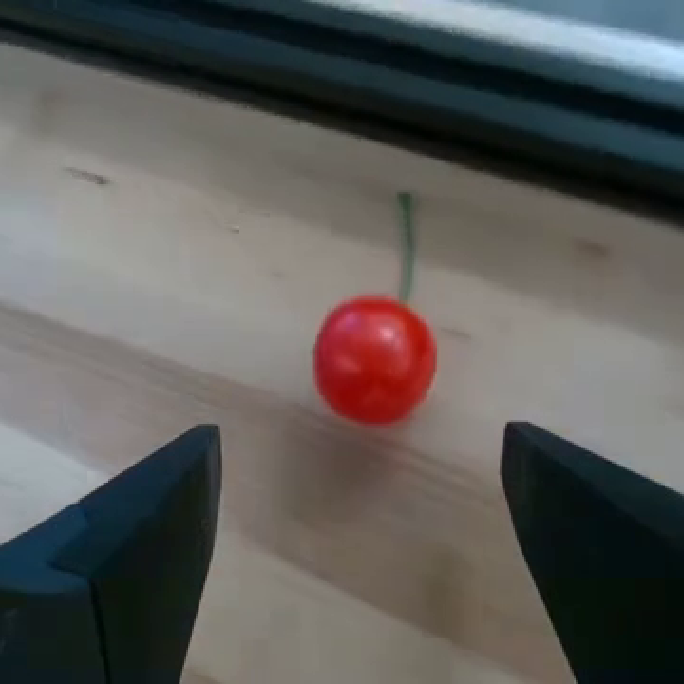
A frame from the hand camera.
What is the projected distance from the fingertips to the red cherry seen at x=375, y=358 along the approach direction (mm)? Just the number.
13
